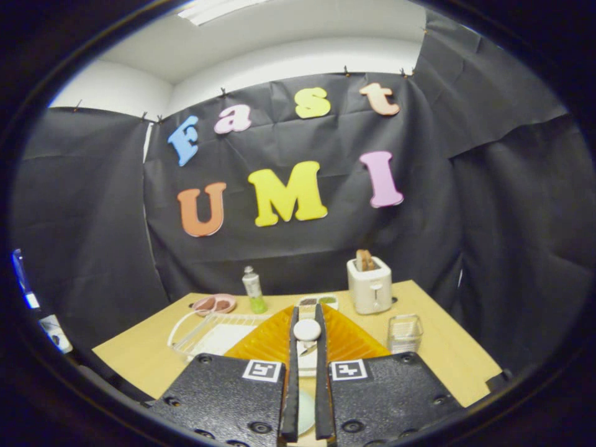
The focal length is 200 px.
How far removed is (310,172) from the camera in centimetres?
94.1

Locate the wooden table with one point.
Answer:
(440, 361)

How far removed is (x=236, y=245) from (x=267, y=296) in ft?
1.074

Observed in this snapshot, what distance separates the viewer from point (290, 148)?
3.128 feet

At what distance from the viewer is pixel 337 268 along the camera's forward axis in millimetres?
916

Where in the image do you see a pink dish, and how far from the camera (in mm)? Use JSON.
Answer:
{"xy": [214, 303], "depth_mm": 774}

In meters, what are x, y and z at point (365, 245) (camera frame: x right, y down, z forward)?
(0.320, 0.119, 0.903)

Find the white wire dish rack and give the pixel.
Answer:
[205,335]

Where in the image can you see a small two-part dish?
(318, 301)

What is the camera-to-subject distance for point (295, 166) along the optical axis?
37.43 inches

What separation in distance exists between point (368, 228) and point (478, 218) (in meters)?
0.572

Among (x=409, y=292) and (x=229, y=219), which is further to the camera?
(x=229, y=219)

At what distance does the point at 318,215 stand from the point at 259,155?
0.466 m

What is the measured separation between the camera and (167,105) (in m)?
1.089

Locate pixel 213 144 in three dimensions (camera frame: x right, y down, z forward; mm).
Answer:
(-492, -518, 993)

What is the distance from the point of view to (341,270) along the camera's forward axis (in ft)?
2.996

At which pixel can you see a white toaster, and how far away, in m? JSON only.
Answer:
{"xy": [370, 284], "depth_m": 0.560}

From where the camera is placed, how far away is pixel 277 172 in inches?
37.76

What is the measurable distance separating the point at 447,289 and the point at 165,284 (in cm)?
166.0

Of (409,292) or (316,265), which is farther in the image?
(316,265)

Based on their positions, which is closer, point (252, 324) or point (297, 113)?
point (252, 324)

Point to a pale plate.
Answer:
[305,412]

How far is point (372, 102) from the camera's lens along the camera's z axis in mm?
890
